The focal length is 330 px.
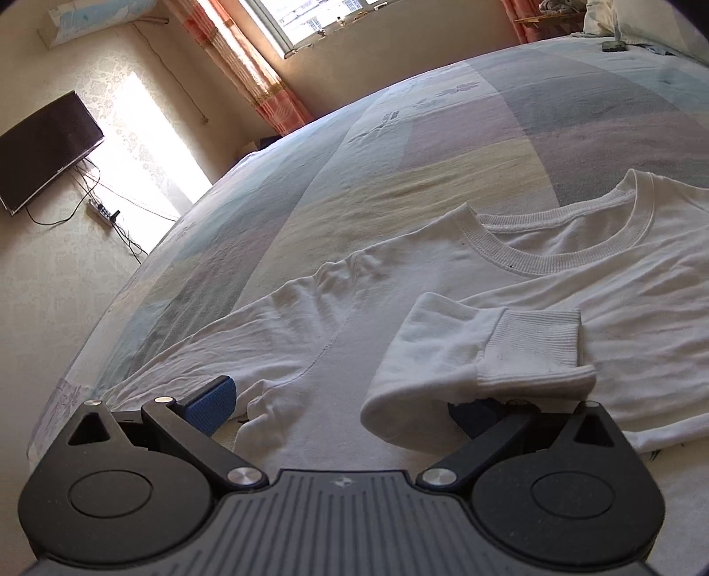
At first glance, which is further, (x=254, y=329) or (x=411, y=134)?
(x=411, y=134)

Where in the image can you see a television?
(44, 150)

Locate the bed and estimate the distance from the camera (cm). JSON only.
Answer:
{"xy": [443, 132], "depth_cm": 43.1}

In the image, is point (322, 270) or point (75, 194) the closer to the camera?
point (322, 270)

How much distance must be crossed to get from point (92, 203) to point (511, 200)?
194.1cm

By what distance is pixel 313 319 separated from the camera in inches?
10.99

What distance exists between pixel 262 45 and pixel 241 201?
2.053 meters

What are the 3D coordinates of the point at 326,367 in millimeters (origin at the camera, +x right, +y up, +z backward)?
(-12, -44, -233)

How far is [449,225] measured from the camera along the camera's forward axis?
0.858ft

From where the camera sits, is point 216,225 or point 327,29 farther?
point 327,29

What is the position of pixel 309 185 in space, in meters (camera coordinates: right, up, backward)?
(-0.056, 0.201, -0.533)

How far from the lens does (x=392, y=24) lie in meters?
1.581

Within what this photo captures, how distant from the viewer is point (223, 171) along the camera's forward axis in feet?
7.397

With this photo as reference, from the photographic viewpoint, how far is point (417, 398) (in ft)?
0.357

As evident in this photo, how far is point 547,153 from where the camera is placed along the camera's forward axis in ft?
0.861

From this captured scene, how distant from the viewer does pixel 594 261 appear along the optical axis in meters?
0.164

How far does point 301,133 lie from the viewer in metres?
1.219

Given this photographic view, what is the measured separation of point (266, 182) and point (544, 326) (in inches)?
30.21

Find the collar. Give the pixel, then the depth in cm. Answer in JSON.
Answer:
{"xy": [553, 247], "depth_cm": 19.3}

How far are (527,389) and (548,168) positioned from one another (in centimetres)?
26.7

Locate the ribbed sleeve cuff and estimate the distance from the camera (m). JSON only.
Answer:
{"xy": [527, 349], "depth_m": 0.097}
